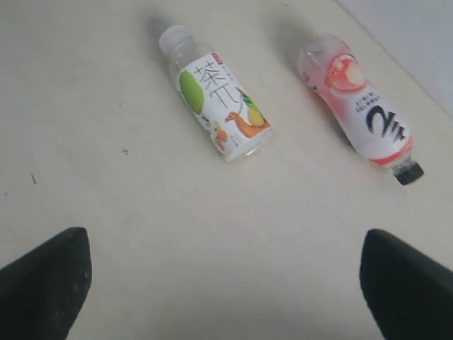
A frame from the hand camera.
Query: How far are the fingers' ends from the black cap?
Result: 380 millimeters
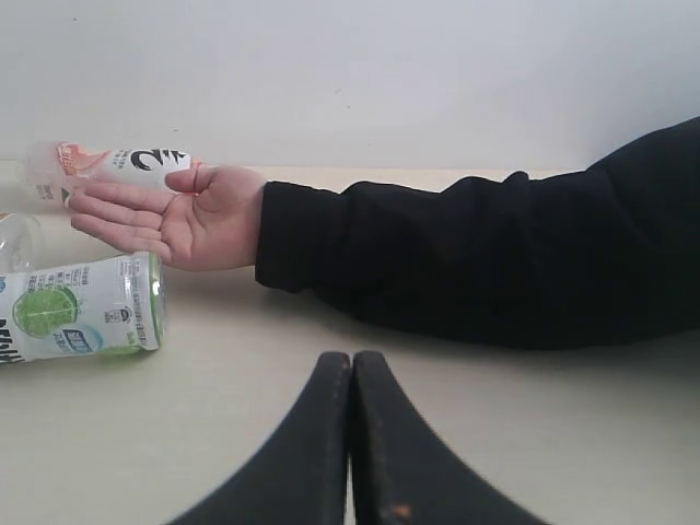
Query: How far are the fingers' ends from the lime bottle at pixel (77, 308)?
Result: 287 millimeters
